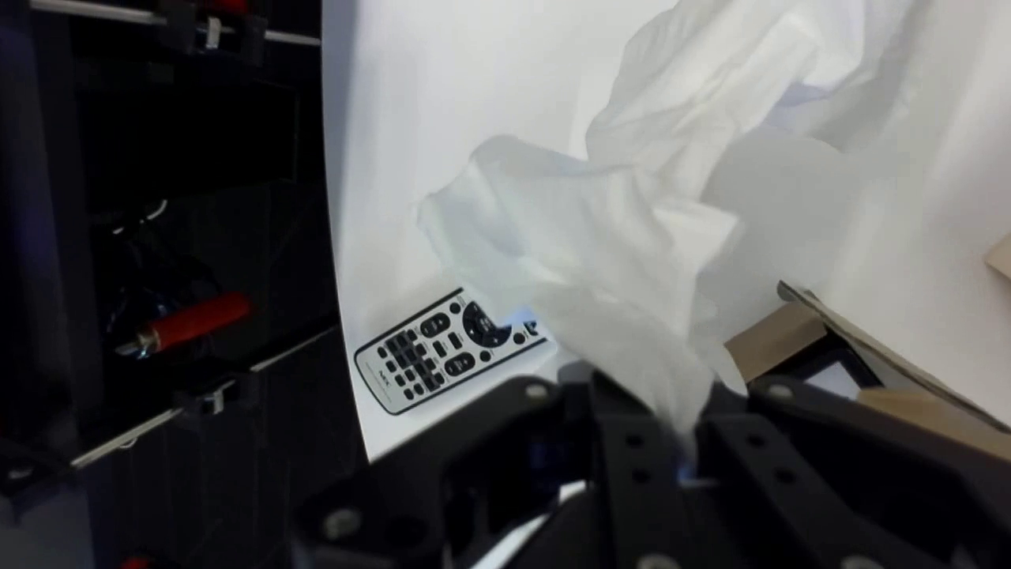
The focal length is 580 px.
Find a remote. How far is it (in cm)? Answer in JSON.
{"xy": [447, 344], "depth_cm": 34.6}
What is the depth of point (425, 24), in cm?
31.8
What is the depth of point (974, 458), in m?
0.10
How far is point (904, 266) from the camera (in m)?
0.27
